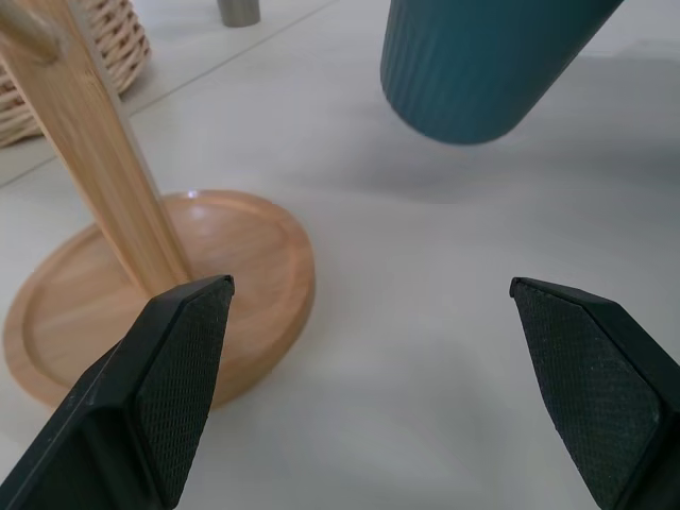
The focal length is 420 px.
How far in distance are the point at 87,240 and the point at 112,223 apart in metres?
0.068

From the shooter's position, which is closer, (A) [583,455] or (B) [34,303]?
(A) [583,455]

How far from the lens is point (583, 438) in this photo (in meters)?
0.075

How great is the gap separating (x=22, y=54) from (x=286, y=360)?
0.127 m

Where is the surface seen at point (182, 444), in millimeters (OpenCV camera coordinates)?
(-27, 32, 71)

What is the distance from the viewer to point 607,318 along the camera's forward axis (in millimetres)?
73

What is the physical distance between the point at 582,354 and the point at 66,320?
0.191m

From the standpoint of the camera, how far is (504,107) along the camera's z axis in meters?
0.163

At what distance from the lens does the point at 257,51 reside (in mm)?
414

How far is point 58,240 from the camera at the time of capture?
0.766 feet

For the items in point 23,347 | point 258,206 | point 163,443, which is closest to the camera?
point 163,443

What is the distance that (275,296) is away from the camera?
178 mm

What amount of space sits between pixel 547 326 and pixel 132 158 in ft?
0.440

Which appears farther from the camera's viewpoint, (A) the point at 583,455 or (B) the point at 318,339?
(B) the point at 318,339

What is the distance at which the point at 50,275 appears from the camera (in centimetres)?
19.0

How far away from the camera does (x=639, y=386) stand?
62 millimetres

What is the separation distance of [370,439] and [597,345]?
8.7cm

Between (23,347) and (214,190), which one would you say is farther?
(214,190)

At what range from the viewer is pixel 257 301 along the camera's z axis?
0.581 feet

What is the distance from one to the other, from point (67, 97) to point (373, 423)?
0.452ft

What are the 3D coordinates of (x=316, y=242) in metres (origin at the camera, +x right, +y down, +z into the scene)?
(-0.012, -0.007, 0.214)

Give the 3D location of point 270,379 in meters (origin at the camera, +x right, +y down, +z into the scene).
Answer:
(-0.027, 0.047, 0.161)

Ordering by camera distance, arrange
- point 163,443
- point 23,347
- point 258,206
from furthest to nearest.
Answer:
point 258,206 → point 23,347 → point 163,443
